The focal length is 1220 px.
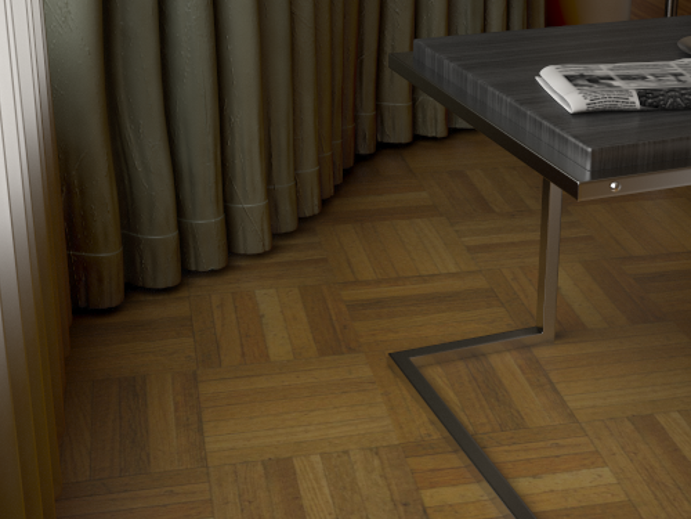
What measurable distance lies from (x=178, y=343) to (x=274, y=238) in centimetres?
44

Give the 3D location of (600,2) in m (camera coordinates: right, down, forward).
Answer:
(0.71, -0.71, 3.30)

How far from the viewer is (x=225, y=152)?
2.17 metres

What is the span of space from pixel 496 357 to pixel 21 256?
0.85 m

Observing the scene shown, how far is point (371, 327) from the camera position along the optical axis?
6.62ft

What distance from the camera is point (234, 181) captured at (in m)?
2.19

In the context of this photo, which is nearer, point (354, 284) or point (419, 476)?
point (419, 476)

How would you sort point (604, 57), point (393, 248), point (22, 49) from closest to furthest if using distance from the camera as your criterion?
point (22, 49) → point (604, 57) → point (393, 248)

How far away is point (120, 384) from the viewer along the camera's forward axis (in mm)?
1863

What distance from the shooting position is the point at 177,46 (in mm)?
2024

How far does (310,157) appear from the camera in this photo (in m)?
2.36

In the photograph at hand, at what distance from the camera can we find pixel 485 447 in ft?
5.54

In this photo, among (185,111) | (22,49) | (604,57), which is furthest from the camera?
(185,111)

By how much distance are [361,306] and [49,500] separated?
77cm

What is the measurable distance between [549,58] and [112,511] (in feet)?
2.62

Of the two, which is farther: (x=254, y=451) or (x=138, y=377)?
(x=138, y=377)

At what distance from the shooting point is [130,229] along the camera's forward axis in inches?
82.3

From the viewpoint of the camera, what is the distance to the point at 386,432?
1.73 metres

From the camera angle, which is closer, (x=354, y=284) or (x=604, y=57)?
(x=604, y=57)

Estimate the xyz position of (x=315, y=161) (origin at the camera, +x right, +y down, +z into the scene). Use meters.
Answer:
(-0.06, -0.19, 2.37)

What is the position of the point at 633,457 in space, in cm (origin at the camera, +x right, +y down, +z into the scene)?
(39, 27, 166)

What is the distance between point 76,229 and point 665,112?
3.38 feet

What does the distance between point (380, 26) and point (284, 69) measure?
0.55 m
